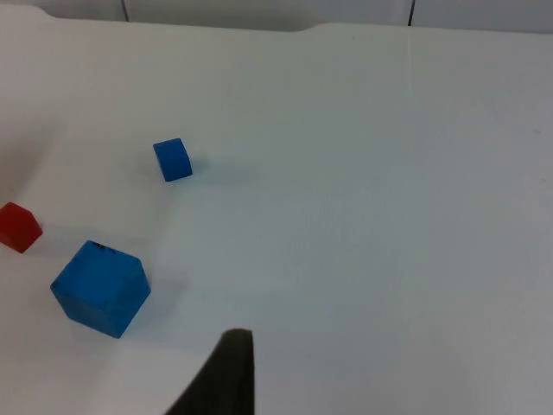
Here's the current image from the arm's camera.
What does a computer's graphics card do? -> It produces the images that are shown on the screen.
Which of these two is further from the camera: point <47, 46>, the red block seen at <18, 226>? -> point <47, 46>
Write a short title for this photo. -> Colored cubes on a white table
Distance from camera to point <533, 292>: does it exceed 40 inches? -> no
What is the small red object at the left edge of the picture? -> A red cube
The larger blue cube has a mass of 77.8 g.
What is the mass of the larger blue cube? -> 77.8 g
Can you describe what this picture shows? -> Two blue cubes of different sizes and a small red cube sit on the left side of a plain white surface, with a dark gripper tip poking in at the bottom.
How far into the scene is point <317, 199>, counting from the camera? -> 20 inches
